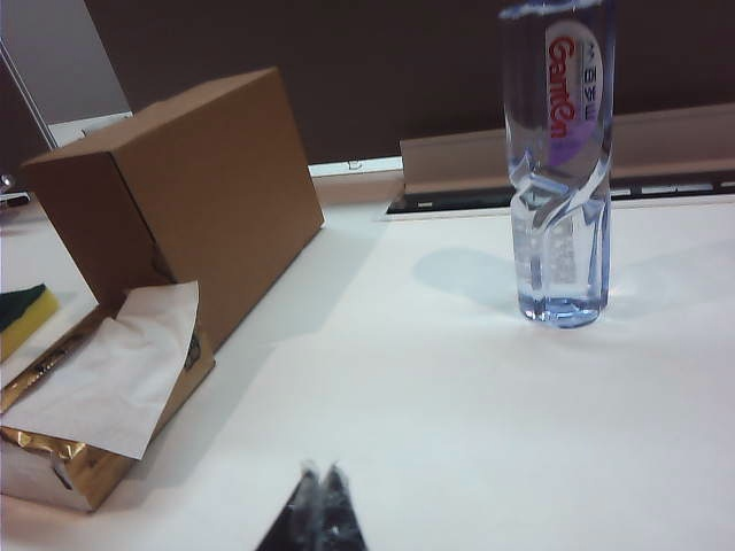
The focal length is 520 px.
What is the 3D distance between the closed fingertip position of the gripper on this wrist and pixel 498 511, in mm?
199

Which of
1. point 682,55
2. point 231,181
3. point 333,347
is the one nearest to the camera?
point 333,347

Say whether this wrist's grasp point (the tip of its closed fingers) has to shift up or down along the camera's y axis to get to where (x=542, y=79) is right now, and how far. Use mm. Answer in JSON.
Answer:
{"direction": "up", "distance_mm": 143}

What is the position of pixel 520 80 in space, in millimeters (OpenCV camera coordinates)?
(82, -108, 295)

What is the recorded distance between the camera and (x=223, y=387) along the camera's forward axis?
1.291ft

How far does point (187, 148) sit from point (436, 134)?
1.134 ft

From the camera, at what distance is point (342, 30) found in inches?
24.39

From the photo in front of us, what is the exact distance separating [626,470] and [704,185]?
0.356 m

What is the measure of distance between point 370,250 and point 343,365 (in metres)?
0.177

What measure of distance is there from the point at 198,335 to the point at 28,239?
1.936ft

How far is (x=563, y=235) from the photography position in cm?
33.8

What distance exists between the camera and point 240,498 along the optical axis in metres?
0.302

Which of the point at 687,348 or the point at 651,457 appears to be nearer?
the point at 651,457

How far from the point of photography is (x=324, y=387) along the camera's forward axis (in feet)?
1.211

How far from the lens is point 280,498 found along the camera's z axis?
29.7 cm

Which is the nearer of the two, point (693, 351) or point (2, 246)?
point (693, 351)

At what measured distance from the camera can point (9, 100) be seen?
0.815m

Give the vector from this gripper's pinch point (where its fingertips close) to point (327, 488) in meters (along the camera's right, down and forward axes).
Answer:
(-0.017, 0.084, 0.200)

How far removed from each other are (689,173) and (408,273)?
312 mm

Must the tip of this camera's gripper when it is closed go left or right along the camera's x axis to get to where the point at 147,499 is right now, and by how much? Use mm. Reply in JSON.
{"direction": "left", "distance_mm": 128}

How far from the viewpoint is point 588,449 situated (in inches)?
11.10

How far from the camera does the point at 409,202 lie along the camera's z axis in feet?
2.034

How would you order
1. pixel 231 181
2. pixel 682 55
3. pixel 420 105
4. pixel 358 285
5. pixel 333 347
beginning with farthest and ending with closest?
pixel 420 105, pixel 682 55, pixel 358 285, pixel 231 181, pixel 333 347

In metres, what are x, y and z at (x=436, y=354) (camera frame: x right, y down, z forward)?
(0.045, 0.058, 0.374)

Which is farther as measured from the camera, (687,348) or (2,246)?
(2,246)

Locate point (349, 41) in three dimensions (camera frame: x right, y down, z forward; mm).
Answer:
(-29, -277, 625)

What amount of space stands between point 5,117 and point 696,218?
97.1cm
